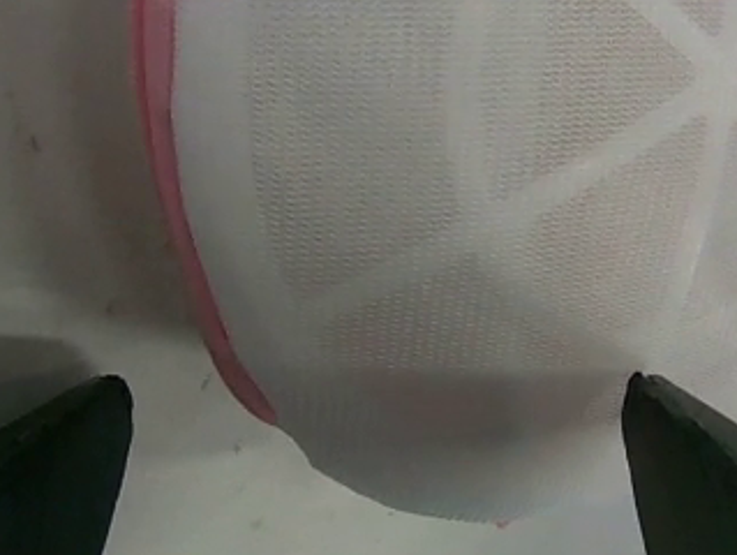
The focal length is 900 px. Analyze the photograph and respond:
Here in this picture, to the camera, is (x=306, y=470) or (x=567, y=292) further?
(x=306, y=470)

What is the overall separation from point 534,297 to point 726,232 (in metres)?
0.04

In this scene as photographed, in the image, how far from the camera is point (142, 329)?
15.9 centimetres

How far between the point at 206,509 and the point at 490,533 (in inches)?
5.82

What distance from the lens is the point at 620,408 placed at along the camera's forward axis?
151mm

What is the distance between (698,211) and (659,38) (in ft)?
0.10

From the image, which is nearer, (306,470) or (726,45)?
(726,45)

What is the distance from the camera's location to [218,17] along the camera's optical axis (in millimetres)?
107

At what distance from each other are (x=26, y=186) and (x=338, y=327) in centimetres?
5.0

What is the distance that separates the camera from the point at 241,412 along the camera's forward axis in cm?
18.6

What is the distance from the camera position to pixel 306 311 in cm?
12.4

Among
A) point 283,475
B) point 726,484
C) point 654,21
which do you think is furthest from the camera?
point 283,475

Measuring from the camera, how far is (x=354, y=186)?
0.386ft

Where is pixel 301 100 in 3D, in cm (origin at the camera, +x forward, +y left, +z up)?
(11.2, 0.8, 2.2)

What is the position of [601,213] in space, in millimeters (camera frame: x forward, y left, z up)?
(132, -35, 9)

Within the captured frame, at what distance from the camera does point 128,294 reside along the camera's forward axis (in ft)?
0.51

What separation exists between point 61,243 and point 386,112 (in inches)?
2.27

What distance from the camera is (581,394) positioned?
145mm

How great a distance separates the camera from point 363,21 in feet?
0.36

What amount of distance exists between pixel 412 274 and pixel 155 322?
5.6 centimetres

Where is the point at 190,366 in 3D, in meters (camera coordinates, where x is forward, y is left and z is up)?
(0.171, 0.033, -0.016)

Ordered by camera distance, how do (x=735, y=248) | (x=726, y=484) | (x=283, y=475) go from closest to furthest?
1. (x=726, y=484)
2. (x=735, y=248)
3. (x=283, y=475)

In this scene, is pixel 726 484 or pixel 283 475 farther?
pixel 283 475
